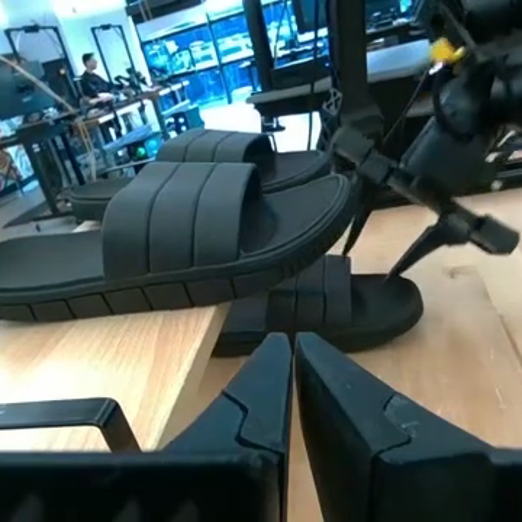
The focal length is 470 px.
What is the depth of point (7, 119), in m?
4.147
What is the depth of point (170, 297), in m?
0.259
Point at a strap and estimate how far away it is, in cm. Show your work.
Location: (173, 216)
Edges: (105, 220), (239, 220)
Span in pixels = 239 - 105 = 134 px
Actual span ≈ 7.5 cm
Distance from the camera = focal length × actual span / span in pixels = 470 × 7.5 / 134 = 26.3 cm
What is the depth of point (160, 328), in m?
0.249
